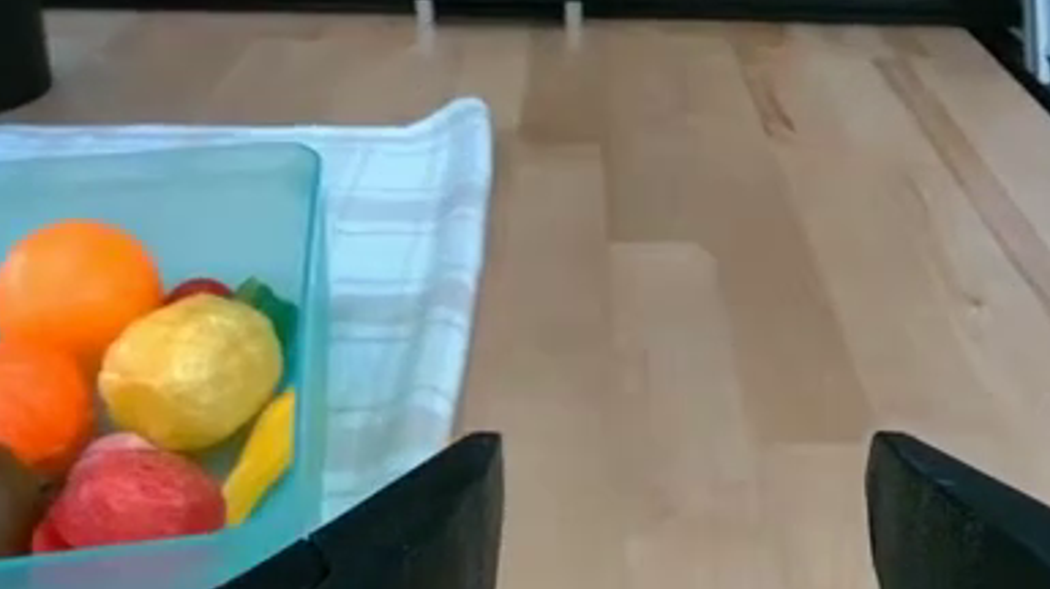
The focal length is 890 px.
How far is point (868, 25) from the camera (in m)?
0.664
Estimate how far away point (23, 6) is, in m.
0.489
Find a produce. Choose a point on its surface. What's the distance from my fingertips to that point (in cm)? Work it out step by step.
Where the fingertips would meet: pixel (690, 480), depth ≈ 11.0 cm
Produce: pixel (197, 358), depth ≈ 27.4 cm
Forward = object depth - fingertip depth = 27.4 - 11.0 = 16.4 cm
Right of the fingertips ≈ -13.8 cm
Down from the fingertips ≈ -0.9 cm
Total distance = √(forward² + right² + down²) = √(16.4² + (-13.8)² + (-0.9)²) = 21.5 cm
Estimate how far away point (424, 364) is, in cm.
32.6
